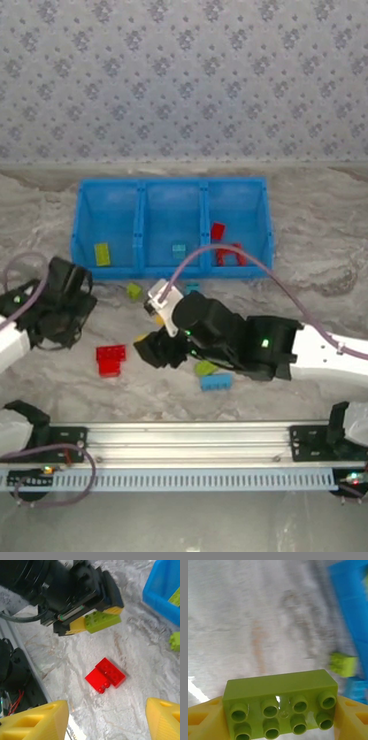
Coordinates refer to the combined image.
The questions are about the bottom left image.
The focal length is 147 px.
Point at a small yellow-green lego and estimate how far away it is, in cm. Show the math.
Position in the image: (177, 640)
Edge pixels: (175, 631), (179, 651)
Size in the image = √((179 − 175)² + (651 − 631)²) = 20 px
Actual size ≈ 4.3 cm
Depth = focal length × actual size / size in the image = 147 × 4.3 / 20 = 31.6 cm
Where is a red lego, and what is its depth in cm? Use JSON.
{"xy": [105, 675], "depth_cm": 30.4}
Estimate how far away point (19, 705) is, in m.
0.325
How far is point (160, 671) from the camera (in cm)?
30.9
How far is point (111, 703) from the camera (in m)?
0.299
